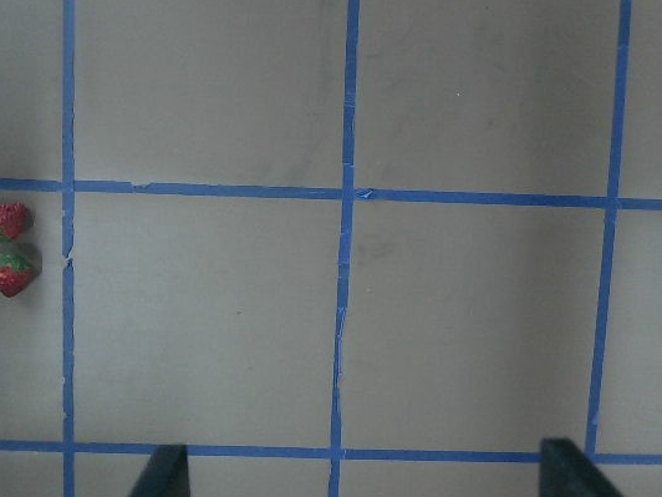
### Distance of the point at (405, 241) from camera < 9 inches?
no

### Distance of the point at (123, 143) from camera < 40 inches?
yes

### Distance of the point at (658, 21) from camera < 9 inches?
no

### Distance of the point at (573, 255) from camera < 50 inches?
yes

### Distance of the point at (138, 120) from camera < 12 inches?
no

